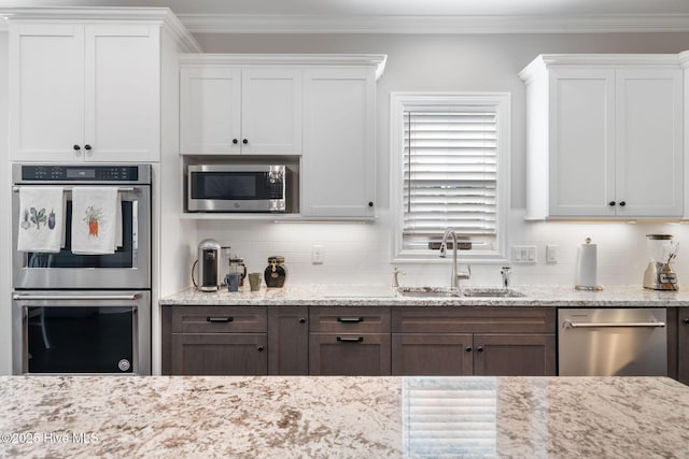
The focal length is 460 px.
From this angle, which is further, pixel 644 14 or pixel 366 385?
pixel 644 14

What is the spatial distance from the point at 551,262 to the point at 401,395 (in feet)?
8.39

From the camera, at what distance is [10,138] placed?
8.42 feet

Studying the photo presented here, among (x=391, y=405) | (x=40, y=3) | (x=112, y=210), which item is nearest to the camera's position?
(x=391, y=405)

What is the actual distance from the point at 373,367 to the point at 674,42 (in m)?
3.08

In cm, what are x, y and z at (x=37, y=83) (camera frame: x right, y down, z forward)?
(-173, -82, 257)

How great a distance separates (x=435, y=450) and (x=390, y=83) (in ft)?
9.28

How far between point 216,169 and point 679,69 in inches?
117

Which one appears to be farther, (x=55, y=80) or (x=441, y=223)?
(x=441, y=223)

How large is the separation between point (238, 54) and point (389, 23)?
1077 mm

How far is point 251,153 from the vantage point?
2896 millimetres

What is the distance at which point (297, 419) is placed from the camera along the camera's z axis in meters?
0.93

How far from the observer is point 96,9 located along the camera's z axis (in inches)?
98.9

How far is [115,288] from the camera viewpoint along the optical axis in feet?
8.36

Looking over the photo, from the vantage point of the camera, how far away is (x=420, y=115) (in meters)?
3.25

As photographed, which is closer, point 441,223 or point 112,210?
point 112,210

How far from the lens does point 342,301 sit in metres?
2.60

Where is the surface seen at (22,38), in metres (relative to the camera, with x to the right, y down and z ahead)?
(-1.82, -1.08, 2.57)

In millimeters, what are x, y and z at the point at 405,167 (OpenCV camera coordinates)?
(434, -445, 3254)

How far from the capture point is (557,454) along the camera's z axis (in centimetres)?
78

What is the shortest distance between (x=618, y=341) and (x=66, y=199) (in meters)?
3.20

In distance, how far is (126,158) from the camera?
2.58m

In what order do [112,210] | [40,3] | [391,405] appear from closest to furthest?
[391,405] → [112,210] → [40,3]
